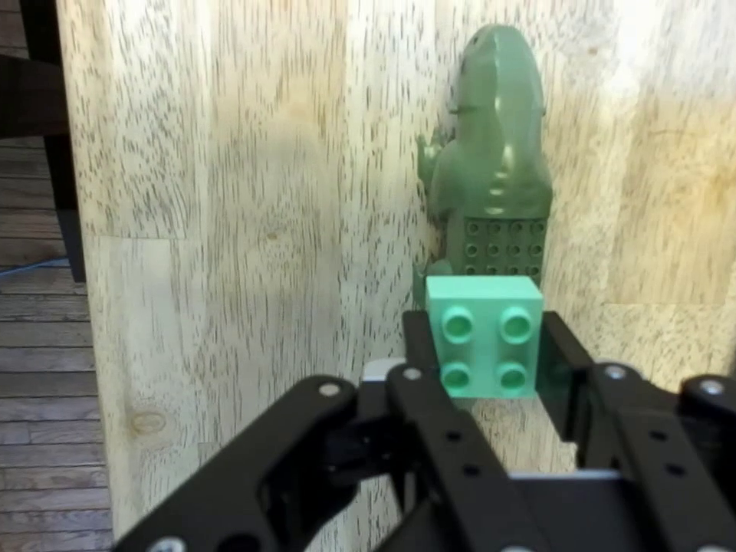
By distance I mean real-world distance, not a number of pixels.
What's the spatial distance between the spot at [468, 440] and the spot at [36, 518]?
158.5 centimeters
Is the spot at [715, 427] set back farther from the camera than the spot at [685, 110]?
no
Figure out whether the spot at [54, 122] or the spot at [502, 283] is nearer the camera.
the spot at [502, 283]
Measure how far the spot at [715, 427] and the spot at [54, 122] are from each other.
96.6 centimeters
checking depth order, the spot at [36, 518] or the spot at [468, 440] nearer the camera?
the spot at [468, 440]
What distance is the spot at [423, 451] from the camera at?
9.4 centimeters
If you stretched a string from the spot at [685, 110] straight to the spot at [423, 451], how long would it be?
22.5 centimeters
